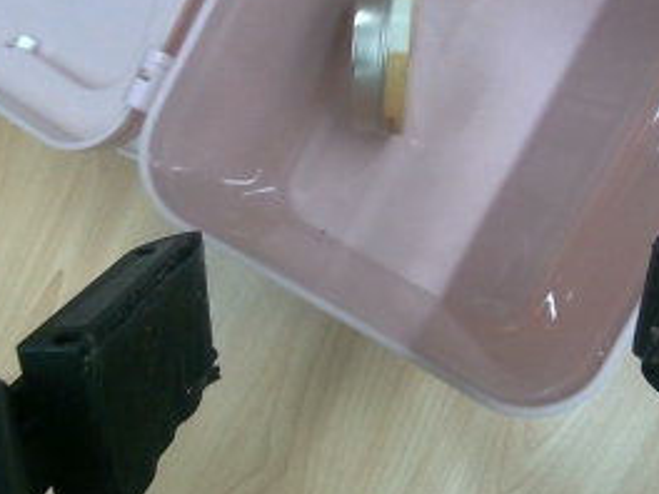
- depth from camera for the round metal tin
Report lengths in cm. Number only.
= 22.7
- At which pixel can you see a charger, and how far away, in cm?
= Not visible
